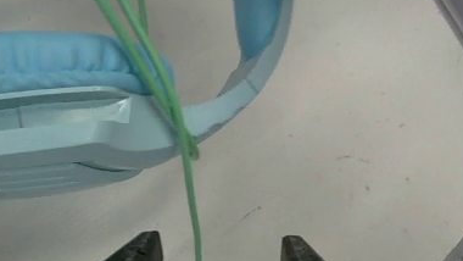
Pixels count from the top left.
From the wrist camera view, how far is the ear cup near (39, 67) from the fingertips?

The ear cup near (39, 67) is 81 mm away.

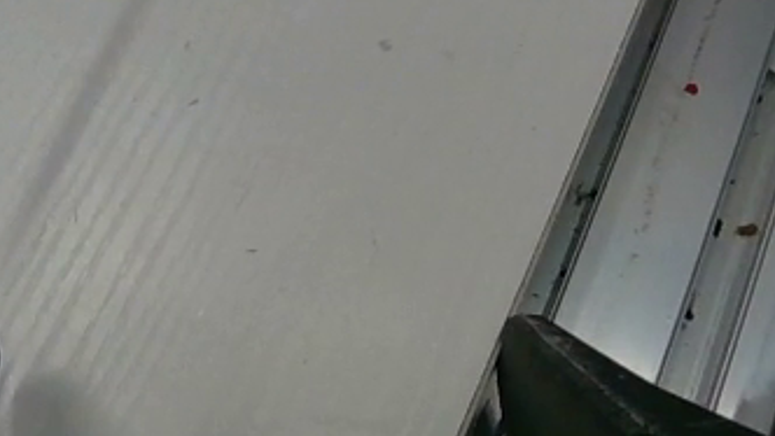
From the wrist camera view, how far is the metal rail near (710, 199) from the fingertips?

The metal rail near (710, 199) is 82 mm away.

